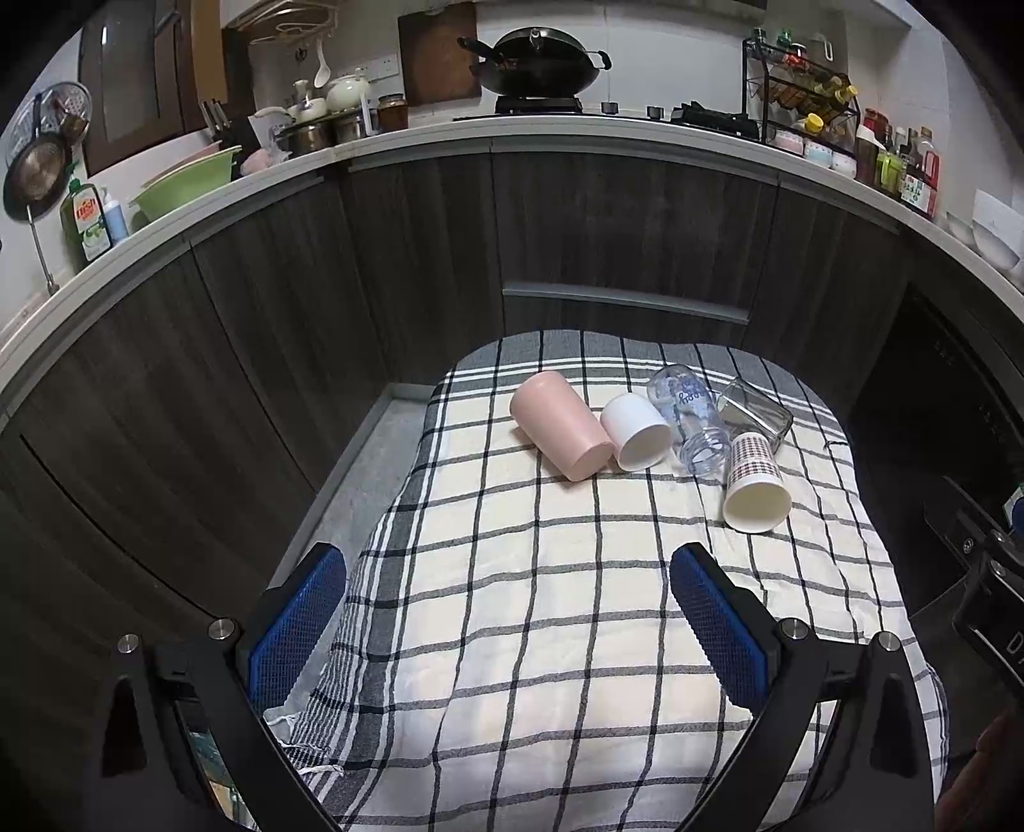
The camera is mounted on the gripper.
Operator: Does the pink cup at [545, 406] measure less than 3.4 cm from side to side?
(A) Yes
(B) No
Robot: (B)
Operator: Out of the black-and-white checked cloth and the white cup at [641, 437], which is closer in?
(A) the white cup
(B) the black-and-white checked cloth
Robot: (B)
Operator: Depth to the pink cup at [545, 406], please.
(A) 39.6 cm
(B) 66.1 cm
Robot: (A)
Operator: The pink cup at [545, 406], length end to end?
(A) 8.5 cm
(B) 6.1 cm
(C) 12.0 cm
Robot: (C)
